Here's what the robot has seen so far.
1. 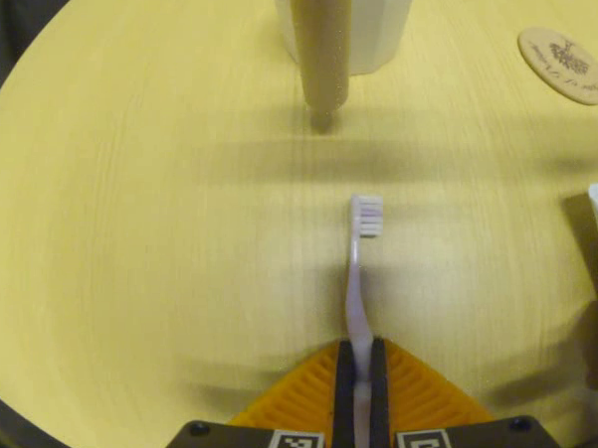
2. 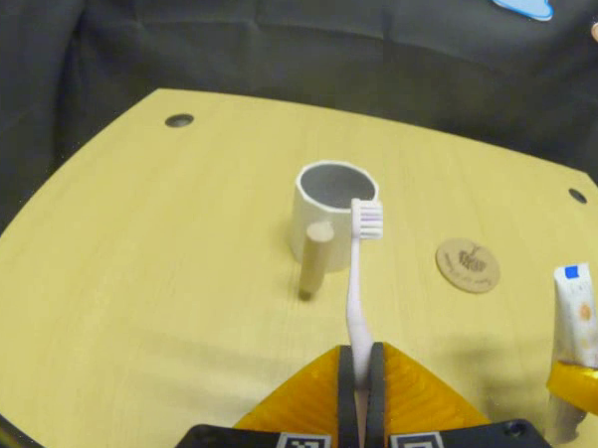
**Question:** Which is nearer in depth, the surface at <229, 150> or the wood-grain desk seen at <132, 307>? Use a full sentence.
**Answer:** Of the surface at <229, 150> and the wood-grain desk seen at <132, 307>, the one in front from the camera's view is the wood-grain desk seen at <132, 307>.

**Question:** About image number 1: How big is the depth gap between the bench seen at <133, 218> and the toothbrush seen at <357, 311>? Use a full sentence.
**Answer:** Seen from the camera, the bench seen at <133, 218> lies further off than the toothbrush seen at <357, 311> by about 2.9 cm.

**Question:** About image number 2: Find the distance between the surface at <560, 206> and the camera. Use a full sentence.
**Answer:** The surface at <560, 206> is at a depth of 49.3 cm.

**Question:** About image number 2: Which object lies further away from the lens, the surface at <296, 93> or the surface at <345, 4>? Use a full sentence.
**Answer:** From the camera's viewpoint, the farther of the surface at <296, 93> and the surface at <345, 4> is the surface at <296, 93>.

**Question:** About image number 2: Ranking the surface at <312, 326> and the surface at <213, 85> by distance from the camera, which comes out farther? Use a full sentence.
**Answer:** Between the surface at <312, 326> and the surface at <213, 85>, the more distant from the lens is the surface at <213, 85>.

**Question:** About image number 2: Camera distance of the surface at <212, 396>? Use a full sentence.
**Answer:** Along the camera's viewing axis, the surface at <212, 396> is 23.1 cm out.

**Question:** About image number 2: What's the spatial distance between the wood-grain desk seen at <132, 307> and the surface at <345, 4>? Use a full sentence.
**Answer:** The distance of the wood-grain desk seen at <132, 307> from the surface at <345, 4> is about 69.6 cm.

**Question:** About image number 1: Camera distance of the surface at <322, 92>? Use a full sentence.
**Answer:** The surface at <322, 92> sits 12.7 cm from the camera.

